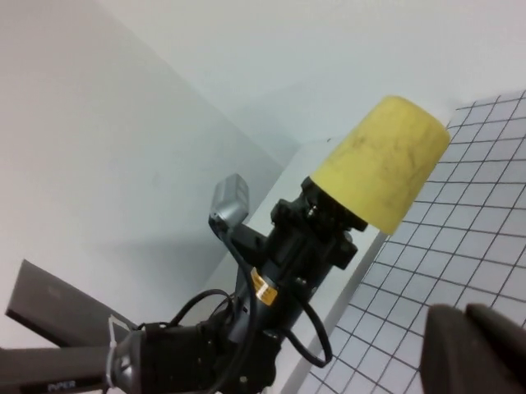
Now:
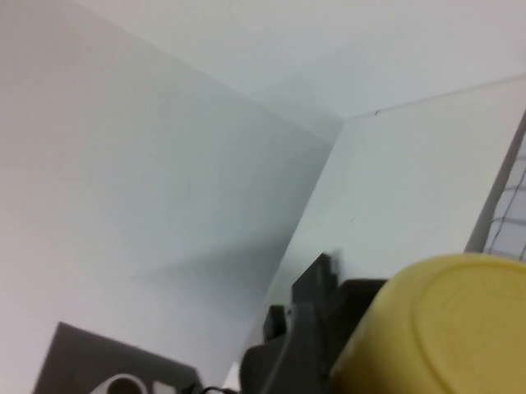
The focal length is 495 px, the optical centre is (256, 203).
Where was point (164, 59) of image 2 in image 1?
[166, 58]
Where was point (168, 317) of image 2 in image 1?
[118, 277]
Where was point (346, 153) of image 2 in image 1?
[299, 169]
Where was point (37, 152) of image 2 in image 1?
[41, 105]
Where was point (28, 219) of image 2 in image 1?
[18, 160]
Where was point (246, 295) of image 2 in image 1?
[189, 274]
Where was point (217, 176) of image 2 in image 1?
[188, 165]
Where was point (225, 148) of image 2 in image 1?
[200, 144]
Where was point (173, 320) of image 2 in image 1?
[121, 281]
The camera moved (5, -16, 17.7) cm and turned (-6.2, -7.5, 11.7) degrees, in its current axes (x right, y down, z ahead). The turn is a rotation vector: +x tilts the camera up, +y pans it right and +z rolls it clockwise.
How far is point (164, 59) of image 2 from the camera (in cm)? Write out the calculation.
Same point in image 1: (166, 58)
Lens distortion: small
Corrected for the turn = (166, 58) rotated by (6.2, 7.5, -11.7) degrees = (196, 17)
Disparity in y = 17 - 59 = -42 px
Pixels from centre = 17 - 203 = -186 px
Depth = (focal length * move down - pixels from centre * move ahead) / disparity = (495 * (-16) - (-186) * 17.7) / (-42) = (-7920 - (-3292.2)) / (-42) = -4627.8 / (-42) = 110.2 cm
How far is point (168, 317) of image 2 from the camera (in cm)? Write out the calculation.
Same point in image 1: (118, 277)
Lens distortion: small
Corrected for the turn = (118, 277) rotated by (6.2, 7.5, -11.7) degrees = (198, 241)
Disparity in y = 241 - 317 = -76 px
Pixels from centre = 241 - 203 = 38 px
Depth = (focal length * move down - pixels from centre * move ahead) / disparity = (495 * (-16) - 38 * 17.7) / (-76) = (-7920 - 672.6) / (-76) = -8592.6 / (-76) = 113.1 cm
